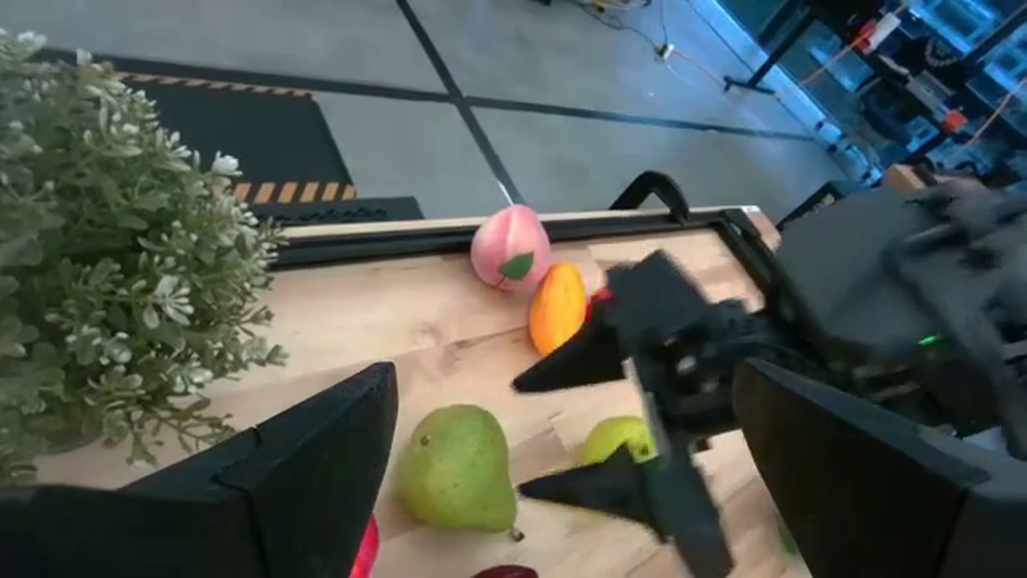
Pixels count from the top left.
The green pear at (454, 459): how wide? Roughly is fine. Answer: 7 centimetres
please estimate depth for the green pear at (454, 459)
Roughly is fine. Answer: 33 centimetres
